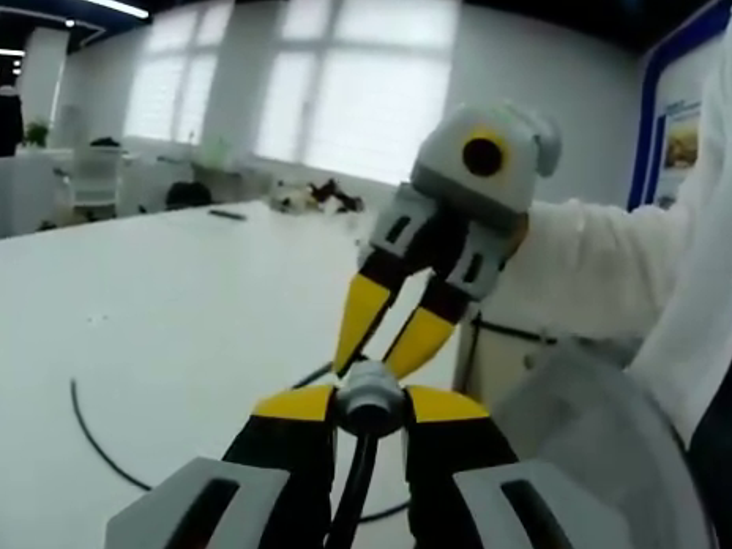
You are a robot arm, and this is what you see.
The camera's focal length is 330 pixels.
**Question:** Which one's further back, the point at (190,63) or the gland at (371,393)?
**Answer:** The point at (190,63), it's more distant.

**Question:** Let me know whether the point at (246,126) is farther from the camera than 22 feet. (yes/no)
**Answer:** No

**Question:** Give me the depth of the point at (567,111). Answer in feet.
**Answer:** 6.5 feet.

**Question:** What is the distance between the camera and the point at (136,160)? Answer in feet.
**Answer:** I'd estimate 7.5 feet.

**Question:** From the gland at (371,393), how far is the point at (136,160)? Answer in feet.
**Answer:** I'd say 10.3 feet.

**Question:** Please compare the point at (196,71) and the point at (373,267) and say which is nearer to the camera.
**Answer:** The point at (373,267) sits closer.

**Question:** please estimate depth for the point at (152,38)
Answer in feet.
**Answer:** I'd say 9.0 feet.

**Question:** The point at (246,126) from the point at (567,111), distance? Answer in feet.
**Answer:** 9.1 feet

